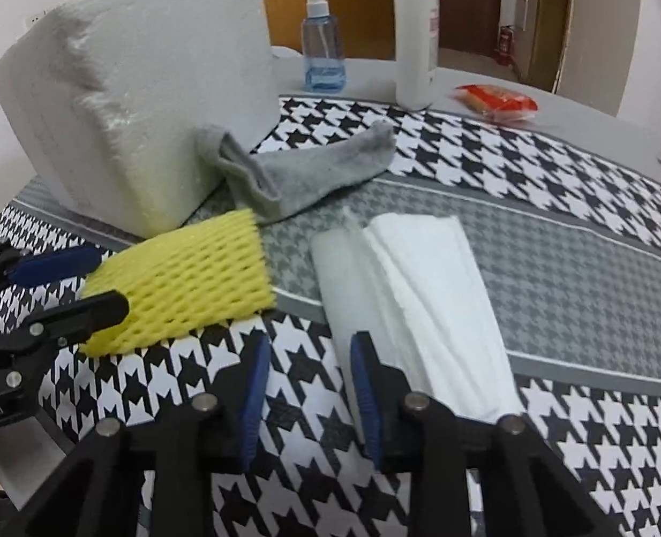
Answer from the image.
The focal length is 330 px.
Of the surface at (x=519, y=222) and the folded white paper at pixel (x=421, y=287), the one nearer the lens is the folded white paper at pixel (x=421, y=287).
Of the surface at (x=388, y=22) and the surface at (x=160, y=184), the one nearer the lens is the surface at (x=160, y=184).
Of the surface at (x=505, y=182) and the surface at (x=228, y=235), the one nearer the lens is the surface at (x=228, y=235).
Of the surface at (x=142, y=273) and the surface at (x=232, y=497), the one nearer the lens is the surface at (x=232, y=497).
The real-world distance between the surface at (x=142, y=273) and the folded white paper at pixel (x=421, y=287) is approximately 139 millimetres.
